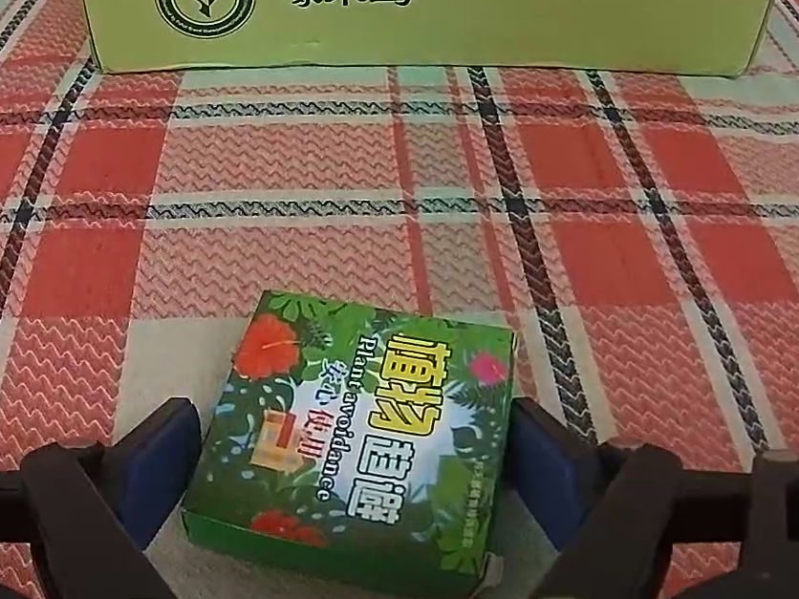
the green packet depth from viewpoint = 13 centimetres
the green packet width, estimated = 6 centimetres
